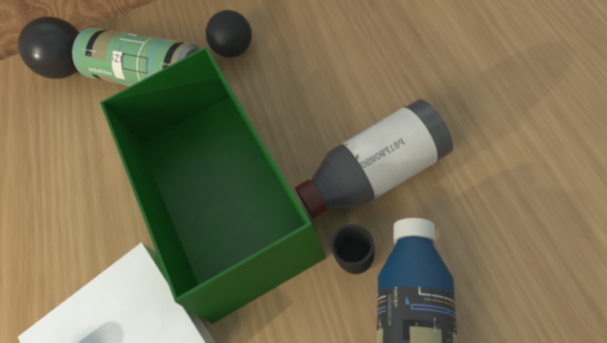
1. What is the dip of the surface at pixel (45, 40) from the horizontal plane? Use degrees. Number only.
38
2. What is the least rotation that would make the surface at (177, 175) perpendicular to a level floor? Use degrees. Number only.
90
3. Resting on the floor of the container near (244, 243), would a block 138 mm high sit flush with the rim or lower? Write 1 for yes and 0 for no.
0
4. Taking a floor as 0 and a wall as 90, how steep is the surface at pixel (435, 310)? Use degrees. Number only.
27
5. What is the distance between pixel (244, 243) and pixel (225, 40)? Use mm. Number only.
207
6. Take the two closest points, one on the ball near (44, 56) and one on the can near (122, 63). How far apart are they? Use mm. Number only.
7
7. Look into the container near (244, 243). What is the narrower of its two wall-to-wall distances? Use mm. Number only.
101
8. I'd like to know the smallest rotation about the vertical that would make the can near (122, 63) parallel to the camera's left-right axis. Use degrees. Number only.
20
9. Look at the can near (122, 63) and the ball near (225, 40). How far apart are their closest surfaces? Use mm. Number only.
10
